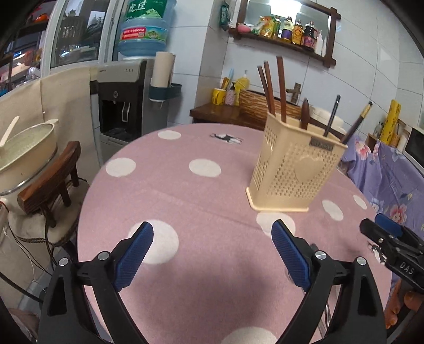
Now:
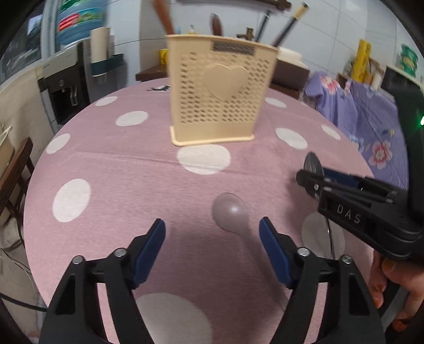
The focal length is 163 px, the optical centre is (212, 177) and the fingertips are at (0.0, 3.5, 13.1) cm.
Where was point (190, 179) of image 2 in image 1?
[269, 243]
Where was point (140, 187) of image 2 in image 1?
[230, 244]
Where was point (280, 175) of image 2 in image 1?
[325, 244]
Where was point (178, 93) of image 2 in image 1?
[274, 172]
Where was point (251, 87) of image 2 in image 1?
[321, 174]
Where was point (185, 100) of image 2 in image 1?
[276, 178]
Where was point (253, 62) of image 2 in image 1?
[329, 156]
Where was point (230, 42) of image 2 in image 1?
[321, 139]
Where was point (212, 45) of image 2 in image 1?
[309, 141]
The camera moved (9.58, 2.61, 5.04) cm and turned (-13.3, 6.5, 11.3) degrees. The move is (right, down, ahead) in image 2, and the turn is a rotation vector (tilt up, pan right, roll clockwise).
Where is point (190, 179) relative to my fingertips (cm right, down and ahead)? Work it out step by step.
In image 1: (269, 243)
Lens distortion: too large to triangulate
Depth ~ 18.9 cm
Right of the camera = (x - centre x) * depth / focal length = (190 - 212) * 18.9 / 163 = -2.6 cm
Down from the camera = (y - centre y) * depth / focal length = (179 - 177) * 18.9 / 163 = 0.2 cm
Offset = (right, down, depth) - fingertips = (-2.6, 0.2, 18.9) - (0.0, 3.5, 13.1) = (-2.6, -3.3, 5.8) cm
Between the fingers? no
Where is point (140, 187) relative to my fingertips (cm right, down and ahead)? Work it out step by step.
In image 1: (230, 244)
Lens distortion: too large to triangulate
Depth ~ 17.6 cm
Right of the camera ~ -8.3 cm
Down from the camera ~ 1.1 cm
Offset = (right, down, depth) - fingertips = (-8.3, 1.1, 17.6) - (0.0, 3.5, 13.1) = (-8.3, -2.4, 4.5) cm
Between the fingers? no
